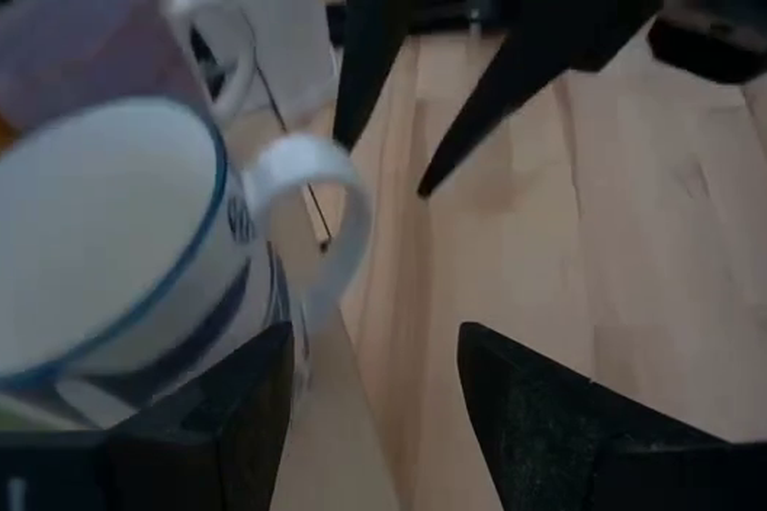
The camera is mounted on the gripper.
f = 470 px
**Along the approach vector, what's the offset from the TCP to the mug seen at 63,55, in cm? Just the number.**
9.2

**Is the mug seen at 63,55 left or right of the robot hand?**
left

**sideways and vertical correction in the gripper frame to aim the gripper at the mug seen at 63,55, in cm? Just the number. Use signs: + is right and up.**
-11.4, 7.0

